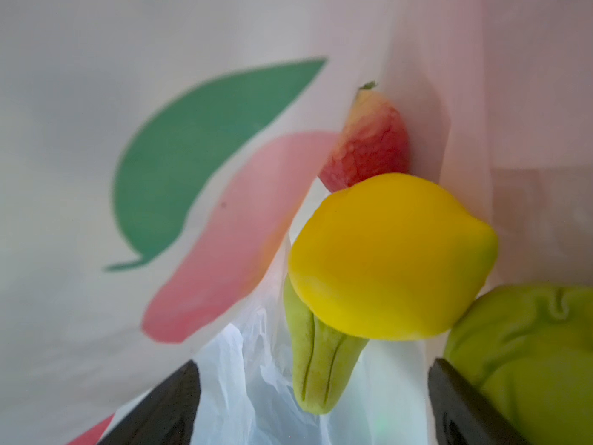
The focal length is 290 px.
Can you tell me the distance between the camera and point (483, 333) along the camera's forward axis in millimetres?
79

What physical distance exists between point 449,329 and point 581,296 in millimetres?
34

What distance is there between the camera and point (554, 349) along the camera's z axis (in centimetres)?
6.7

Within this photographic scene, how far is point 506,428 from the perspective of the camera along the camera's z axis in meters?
0.066

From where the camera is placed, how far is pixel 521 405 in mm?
66

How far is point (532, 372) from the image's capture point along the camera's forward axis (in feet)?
0.219

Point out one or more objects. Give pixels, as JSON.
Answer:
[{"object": "big green pear", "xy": [587, 373]}, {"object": "red-pink fruit", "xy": [374, 142]}, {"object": "yellow lemon", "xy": [391, 254]}]

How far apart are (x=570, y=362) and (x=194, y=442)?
0.241 m

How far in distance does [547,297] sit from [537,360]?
17 mm

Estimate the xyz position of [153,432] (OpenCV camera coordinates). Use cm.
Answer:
(-3.5, 4.8, 7.3)

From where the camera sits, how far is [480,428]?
0.067 metres

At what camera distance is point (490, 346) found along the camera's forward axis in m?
0.076

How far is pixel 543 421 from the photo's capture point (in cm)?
6.3

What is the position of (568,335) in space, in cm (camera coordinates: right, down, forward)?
(6.7, 2.6, 6.8)

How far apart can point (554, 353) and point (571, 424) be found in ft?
0.044
